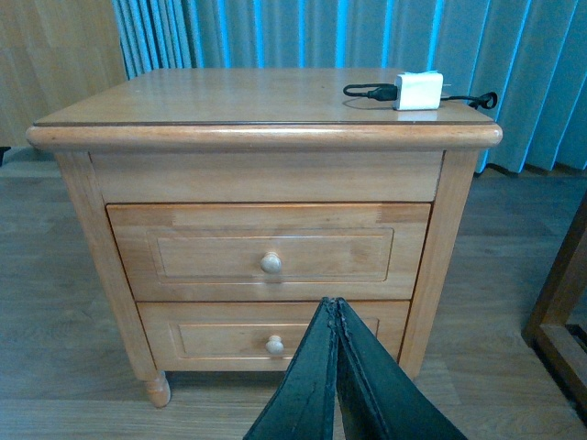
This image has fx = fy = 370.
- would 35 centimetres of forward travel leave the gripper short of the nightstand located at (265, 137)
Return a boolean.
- False
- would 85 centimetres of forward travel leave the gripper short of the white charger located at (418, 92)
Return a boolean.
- False
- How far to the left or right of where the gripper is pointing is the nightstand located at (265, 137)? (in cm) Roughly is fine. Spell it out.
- Four centimetres to the left
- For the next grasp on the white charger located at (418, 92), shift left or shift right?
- Right
